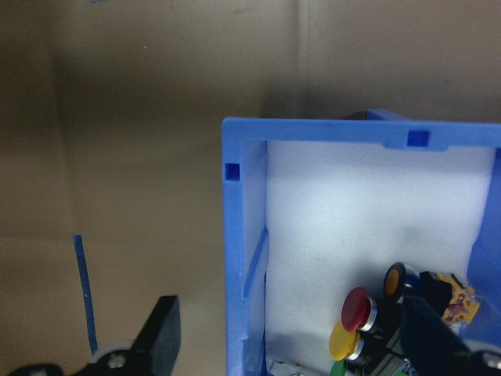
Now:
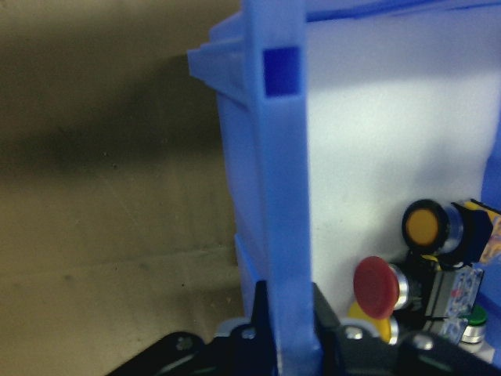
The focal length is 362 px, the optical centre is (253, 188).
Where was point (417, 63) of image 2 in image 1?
out of view
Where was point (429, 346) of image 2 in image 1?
moved
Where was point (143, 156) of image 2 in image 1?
out of view
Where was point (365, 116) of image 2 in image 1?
out of view
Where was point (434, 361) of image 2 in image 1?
on the gripper
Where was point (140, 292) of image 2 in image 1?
out of view
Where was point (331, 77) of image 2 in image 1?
out of view
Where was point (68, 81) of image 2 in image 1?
out of view
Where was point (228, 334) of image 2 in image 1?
on the gripper
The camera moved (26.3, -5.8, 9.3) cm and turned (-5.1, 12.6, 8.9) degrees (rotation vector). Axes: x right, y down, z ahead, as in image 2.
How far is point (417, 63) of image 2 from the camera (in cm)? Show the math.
Same point in image 1: out of view, so can't triangulate
Depth ≈ 23.6 cm
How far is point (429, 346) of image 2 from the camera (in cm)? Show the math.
Same point in image 1: it moved, so can't triangulate
Depth ≈ 10.3 cm
